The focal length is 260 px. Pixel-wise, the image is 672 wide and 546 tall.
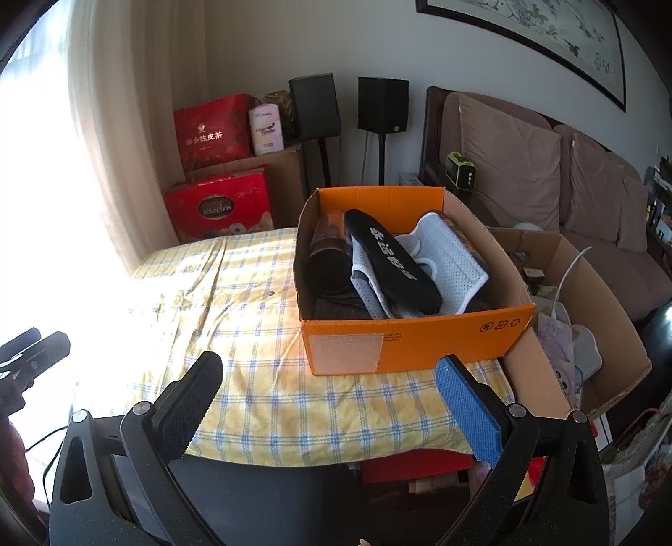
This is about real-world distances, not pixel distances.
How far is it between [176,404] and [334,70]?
3.723ft

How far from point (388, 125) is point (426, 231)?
675mm

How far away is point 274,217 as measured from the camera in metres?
0.766

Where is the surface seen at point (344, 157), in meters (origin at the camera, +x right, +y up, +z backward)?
(0.062, 0.523, -1.031)

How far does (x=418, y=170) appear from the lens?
104.7 centimetres

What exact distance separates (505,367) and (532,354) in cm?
5.5

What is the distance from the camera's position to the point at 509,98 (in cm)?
76.9

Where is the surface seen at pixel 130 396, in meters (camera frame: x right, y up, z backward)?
(-0.259, -0.153, -0.235)

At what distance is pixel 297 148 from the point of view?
72.8cm

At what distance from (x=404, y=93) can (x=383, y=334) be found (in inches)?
36.48

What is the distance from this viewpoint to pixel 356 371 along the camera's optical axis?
0.254 meters

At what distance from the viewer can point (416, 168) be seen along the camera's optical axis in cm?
108.4

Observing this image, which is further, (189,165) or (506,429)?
(189,165)

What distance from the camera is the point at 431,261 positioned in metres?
0.323

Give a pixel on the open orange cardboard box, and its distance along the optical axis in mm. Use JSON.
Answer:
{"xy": [420, 340], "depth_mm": 216}

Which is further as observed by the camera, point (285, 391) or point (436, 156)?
point (436, 156)

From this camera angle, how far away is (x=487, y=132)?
2.310ft

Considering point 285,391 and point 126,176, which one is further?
point 126,176
